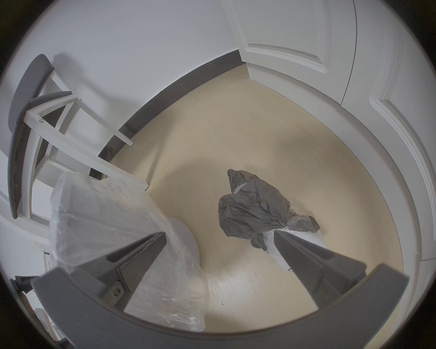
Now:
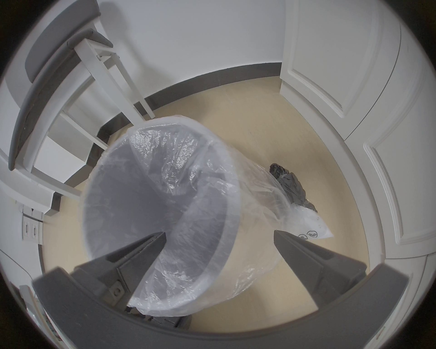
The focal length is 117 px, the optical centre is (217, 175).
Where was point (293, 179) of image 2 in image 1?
[256, 189]
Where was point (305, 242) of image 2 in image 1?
on the gripper
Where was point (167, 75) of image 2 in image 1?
[132, 99]
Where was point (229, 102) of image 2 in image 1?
[195, 107]
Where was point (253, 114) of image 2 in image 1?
[220, 111]
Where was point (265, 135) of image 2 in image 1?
[234, 132]
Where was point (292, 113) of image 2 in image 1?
[267, 95]
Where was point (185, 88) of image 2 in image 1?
[154, 107]
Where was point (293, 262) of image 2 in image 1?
on the gripper
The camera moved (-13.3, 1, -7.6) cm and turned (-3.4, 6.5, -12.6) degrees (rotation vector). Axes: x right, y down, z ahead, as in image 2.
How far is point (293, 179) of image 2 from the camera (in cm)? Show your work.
Same point in image 1: (256, 189)
Lens distortion: too large to triangulate
Estimated depth ≈ 22.6 cm
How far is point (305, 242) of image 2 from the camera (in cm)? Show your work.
Same point in image 1: it moves with the camera, so can't triangulate
Estimated depth ≈ 5.9 cm
